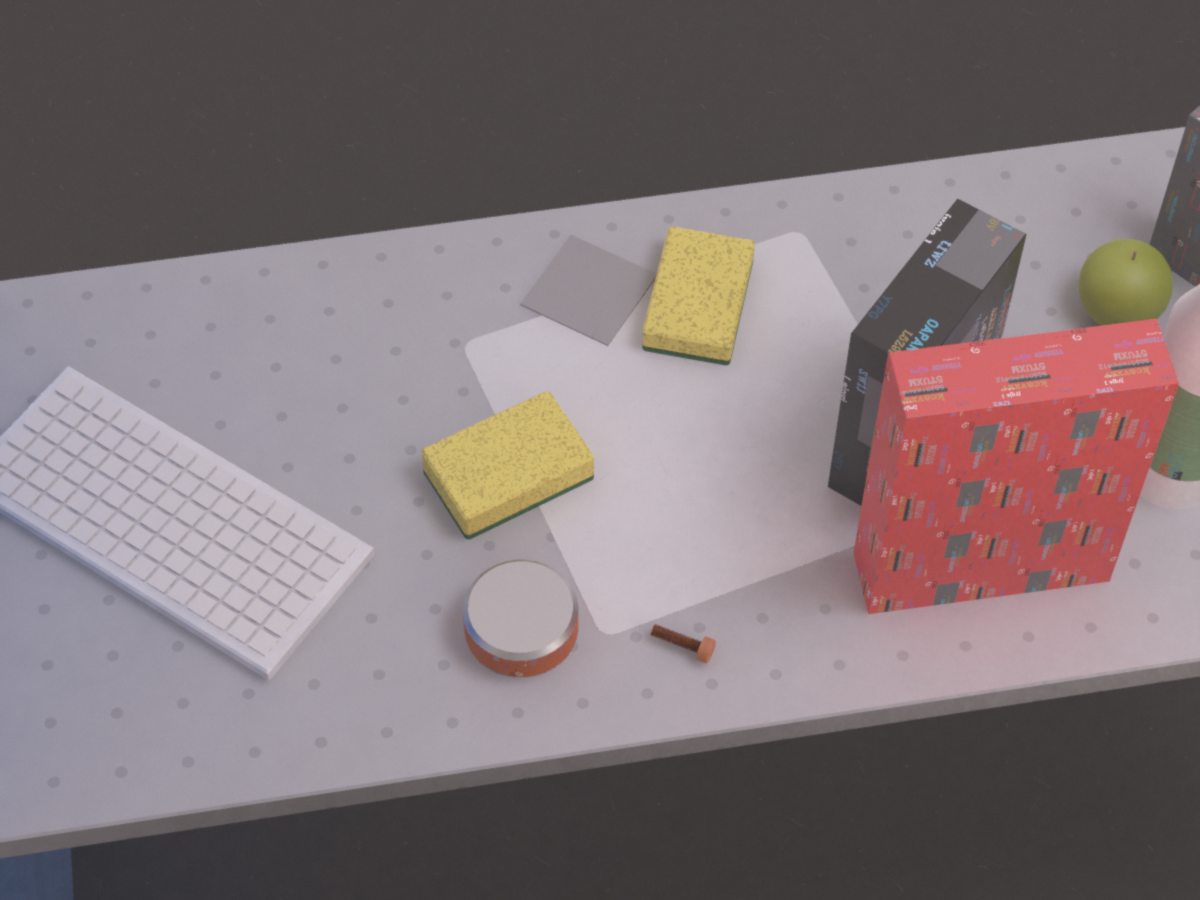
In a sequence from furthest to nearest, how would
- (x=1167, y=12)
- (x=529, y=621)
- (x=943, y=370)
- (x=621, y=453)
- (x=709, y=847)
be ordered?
1. (x=1167, y=12)
2. (x=709, y=847)
3. (x=621, y=453)
4. (x=529, y=621)
5. (x=943, y=370)

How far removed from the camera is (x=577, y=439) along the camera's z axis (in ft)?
6.28

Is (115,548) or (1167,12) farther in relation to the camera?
(1167,12)

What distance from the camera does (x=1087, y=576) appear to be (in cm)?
187.2

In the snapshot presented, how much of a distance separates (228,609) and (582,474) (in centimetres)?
28.8

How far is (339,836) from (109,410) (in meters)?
0.65

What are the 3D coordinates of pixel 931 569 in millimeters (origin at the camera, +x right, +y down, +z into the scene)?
(242, 87, 1826)

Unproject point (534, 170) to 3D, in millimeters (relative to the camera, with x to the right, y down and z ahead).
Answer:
(-76, -323, 2888)

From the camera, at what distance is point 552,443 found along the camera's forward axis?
1913 millimetres

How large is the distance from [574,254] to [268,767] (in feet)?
1.68

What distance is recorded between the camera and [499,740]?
5.940ft

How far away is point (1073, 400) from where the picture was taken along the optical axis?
65.44 inches

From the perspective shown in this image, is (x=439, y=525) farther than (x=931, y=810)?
No

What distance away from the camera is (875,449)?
1.76 m

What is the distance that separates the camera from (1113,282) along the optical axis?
6.442 feet

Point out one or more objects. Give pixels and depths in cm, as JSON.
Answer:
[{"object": "can", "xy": [520, 618], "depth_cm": 182.6}, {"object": "tile", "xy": [589, 290], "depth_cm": 203.0}]

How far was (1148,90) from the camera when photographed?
2959mm

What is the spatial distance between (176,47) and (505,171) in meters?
0.44
